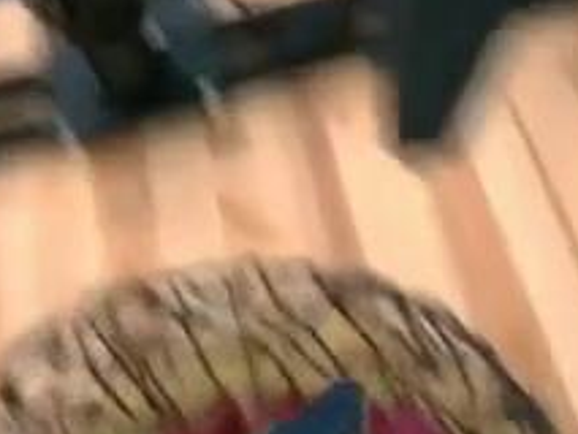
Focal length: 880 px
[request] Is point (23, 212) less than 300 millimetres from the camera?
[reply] No
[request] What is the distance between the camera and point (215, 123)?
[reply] Roughly 674 millimetres
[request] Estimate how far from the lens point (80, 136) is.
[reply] Roughly 673 millimetres
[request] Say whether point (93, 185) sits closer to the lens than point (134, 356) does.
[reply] No
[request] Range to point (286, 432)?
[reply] Roughly 88 millimetres
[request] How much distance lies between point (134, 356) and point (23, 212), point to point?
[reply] Roughly 228 millimetres
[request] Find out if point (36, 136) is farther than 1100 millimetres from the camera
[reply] No
